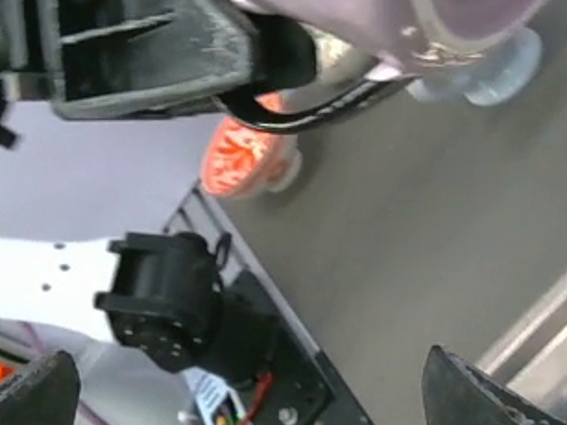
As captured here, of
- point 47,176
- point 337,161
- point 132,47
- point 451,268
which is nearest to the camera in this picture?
point 132,47

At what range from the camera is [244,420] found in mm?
580

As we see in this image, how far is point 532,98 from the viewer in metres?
0.51

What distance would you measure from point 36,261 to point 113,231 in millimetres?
339

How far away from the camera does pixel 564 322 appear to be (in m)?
0.40

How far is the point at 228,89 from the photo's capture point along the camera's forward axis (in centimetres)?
20.5

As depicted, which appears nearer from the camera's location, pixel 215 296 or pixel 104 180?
pixel 215 296

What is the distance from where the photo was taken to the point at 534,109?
504mm

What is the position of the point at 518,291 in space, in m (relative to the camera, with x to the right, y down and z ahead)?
(0.143, 0.048, 0.441)

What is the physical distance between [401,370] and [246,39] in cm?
33.6

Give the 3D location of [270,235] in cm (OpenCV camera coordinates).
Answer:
(-1.3, 2.3, 68.9)

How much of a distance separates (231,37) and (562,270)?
298 mm

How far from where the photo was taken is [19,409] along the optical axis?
0.11 metres

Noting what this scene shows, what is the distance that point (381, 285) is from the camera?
1.760 ft

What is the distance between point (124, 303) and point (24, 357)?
0.43 m

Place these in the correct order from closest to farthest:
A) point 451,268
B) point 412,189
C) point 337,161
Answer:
point 451,268, point 412,189, point 337,161

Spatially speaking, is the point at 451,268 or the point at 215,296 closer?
the point at 451,268

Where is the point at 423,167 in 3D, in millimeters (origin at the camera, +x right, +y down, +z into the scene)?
(108, -34, 564)

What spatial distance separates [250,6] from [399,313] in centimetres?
34.2

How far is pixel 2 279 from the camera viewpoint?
1.681ft

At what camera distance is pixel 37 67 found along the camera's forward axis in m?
0.25

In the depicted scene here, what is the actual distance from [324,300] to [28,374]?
18.38 inches

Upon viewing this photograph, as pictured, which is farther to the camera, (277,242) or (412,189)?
(277,242)
